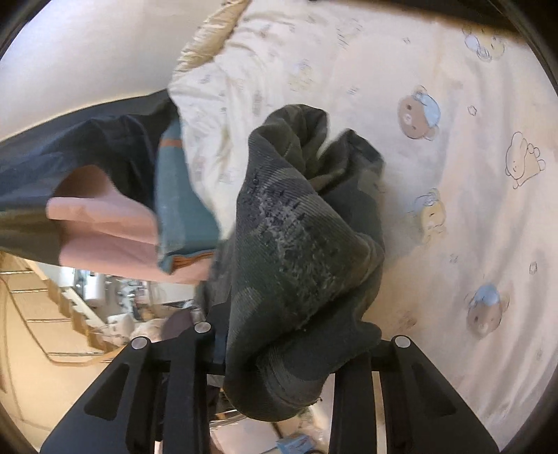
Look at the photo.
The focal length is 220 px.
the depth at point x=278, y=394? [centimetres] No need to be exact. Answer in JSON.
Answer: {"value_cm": 6}
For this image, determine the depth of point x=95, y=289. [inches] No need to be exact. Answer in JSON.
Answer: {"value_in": 71}
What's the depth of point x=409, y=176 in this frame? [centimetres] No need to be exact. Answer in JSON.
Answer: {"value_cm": 18}
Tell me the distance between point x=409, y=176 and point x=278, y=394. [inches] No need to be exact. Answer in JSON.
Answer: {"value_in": 8}
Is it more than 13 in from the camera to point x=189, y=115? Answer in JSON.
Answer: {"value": true}
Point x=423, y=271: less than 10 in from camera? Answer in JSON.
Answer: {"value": true}
